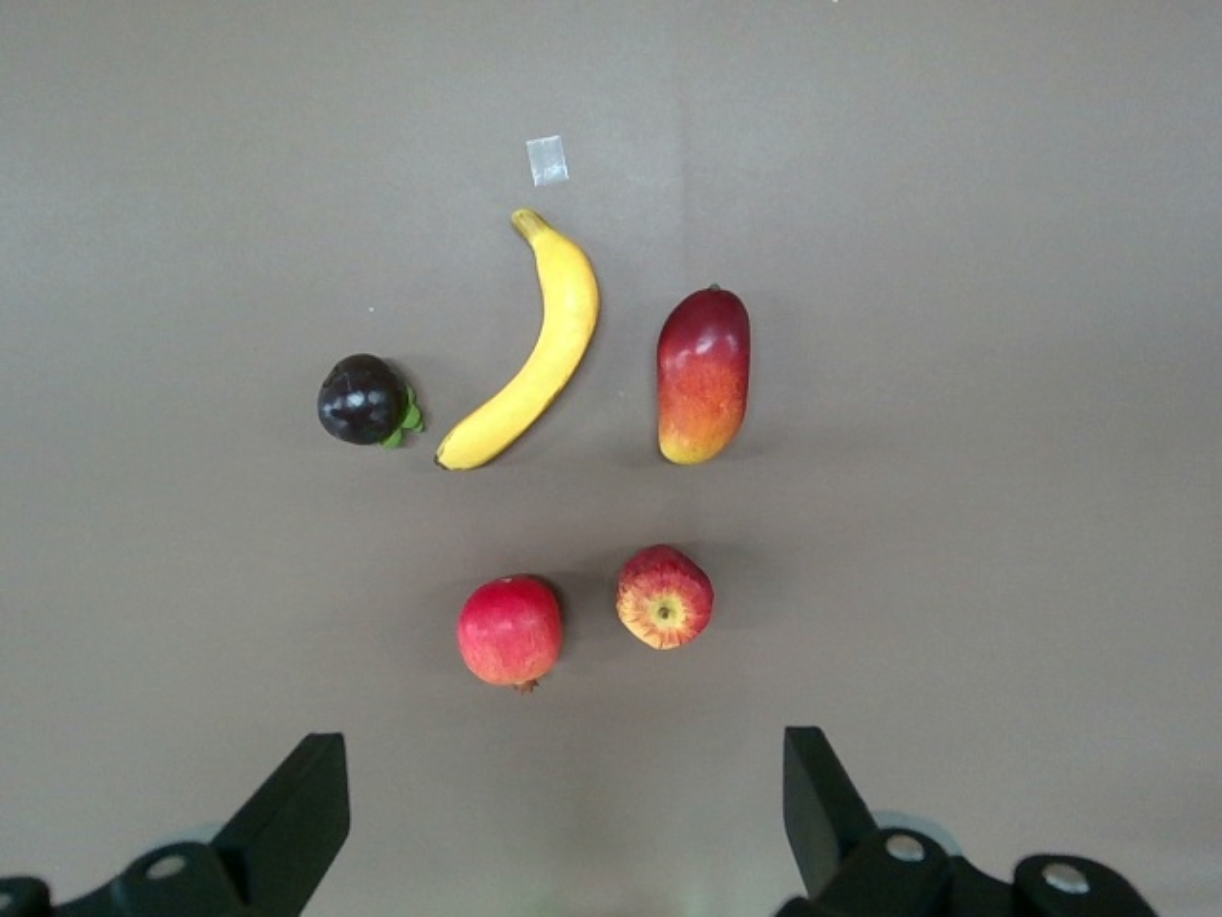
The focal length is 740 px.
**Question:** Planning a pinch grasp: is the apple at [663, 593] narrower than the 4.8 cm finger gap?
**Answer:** No.

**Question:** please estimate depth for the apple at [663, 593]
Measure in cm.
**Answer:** 51.6

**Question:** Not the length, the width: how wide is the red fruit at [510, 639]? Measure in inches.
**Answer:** 2.9

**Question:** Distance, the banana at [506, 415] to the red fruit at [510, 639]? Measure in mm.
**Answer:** 157

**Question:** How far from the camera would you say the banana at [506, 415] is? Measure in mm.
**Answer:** 511

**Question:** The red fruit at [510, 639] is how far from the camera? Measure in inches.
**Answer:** 20.5

